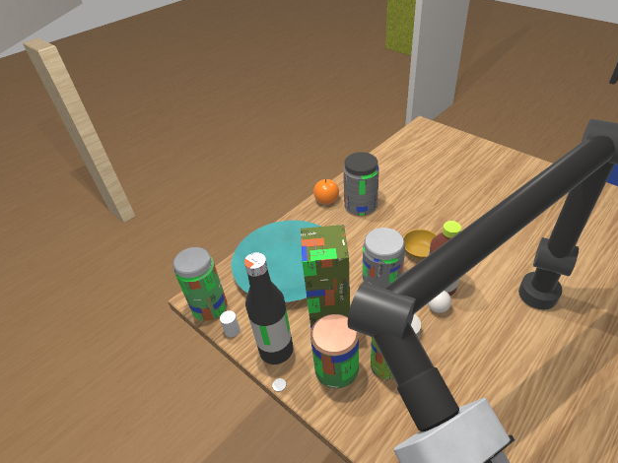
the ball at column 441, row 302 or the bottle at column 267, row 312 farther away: ball
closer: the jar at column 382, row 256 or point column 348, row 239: jar at column 382, row 256
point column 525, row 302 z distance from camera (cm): 80
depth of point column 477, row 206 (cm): 101
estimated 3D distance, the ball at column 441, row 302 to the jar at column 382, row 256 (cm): 13
